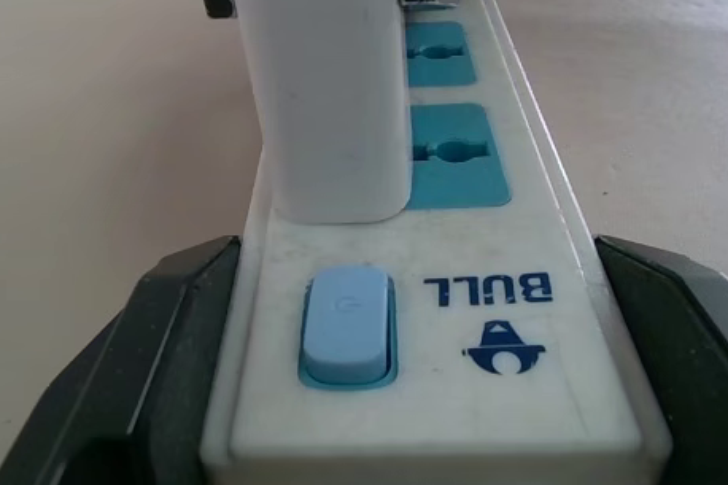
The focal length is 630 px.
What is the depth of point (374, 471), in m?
0.07
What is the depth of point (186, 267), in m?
0.09
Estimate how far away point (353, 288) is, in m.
0.09
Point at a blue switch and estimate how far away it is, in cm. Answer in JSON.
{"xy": [347, 329], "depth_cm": 8.0}
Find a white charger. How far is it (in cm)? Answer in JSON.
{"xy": [321, 48], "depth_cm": 8.4}
